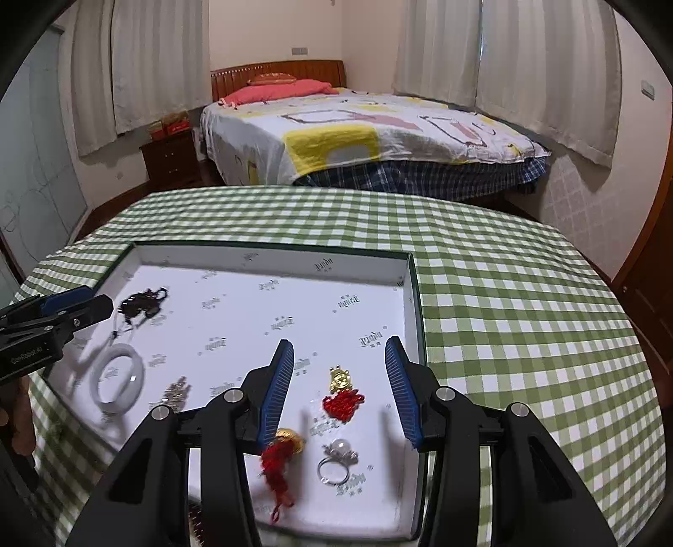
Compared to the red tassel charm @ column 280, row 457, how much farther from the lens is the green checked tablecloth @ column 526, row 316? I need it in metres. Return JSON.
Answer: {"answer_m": 0.085}
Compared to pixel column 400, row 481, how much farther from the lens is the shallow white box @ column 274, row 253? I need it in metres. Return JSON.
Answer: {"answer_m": 0.117}
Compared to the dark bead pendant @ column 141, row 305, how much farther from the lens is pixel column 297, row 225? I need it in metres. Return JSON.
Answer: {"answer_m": 0.136}
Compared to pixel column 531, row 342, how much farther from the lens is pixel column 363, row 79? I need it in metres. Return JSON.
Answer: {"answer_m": 1.768}
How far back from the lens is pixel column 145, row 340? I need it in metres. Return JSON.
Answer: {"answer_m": 0.185}
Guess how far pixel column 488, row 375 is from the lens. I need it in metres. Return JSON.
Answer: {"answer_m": 0.165}
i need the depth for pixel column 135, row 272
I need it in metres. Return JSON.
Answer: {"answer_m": 0.252}
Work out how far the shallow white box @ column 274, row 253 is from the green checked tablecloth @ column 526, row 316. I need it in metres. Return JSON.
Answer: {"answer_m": 0.255}
